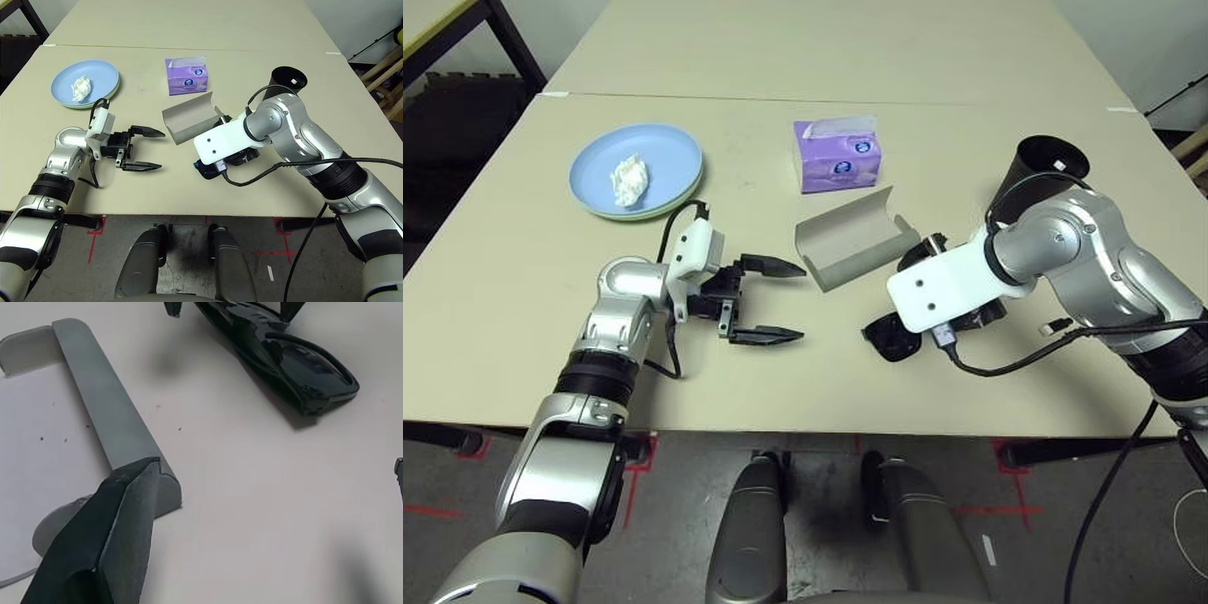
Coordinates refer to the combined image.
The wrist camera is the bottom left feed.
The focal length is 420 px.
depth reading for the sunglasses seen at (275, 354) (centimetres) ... 21.9
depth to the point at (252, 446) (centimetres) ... 19.9
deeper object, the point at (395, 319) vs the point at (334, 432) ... point at (395, 319)
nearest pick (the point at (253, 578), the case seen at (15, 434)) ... point at (253, 578)
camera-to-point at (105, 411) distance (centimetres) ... 19.4
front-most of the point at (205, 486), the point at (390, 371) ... point at (205, 486)
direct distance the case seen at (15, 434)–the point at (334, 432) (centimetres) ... 16.3
